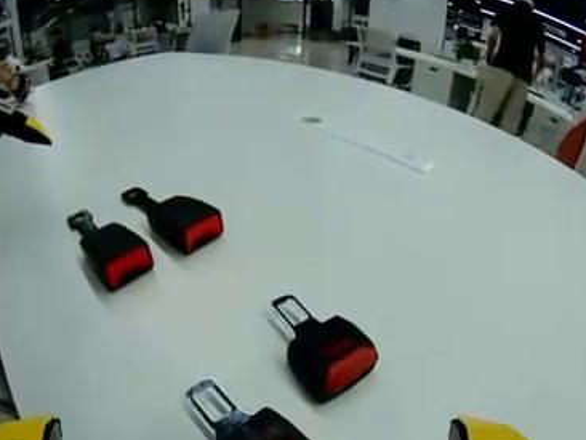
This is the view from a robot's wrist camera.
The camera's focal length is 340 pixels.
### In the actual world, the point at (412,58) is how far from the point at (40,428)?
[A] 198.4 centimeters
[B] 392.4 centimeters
[B]

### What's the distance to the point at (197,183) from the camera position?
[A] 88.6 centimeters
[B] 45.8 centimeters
[B]

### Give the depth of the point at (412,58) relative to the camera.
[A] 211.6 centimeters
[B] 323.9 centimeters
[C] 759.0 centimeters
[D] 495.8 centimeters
[B]

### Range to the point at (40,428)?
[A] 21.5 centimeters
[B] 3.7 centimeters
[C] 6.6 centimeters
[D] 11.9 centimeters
[C]

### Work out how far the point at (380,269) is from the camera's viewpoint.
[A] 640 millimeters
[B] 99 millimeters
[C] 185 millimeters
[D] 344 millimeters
[D]

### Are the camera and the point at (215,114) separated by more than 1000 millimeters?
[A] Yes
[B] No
[B]

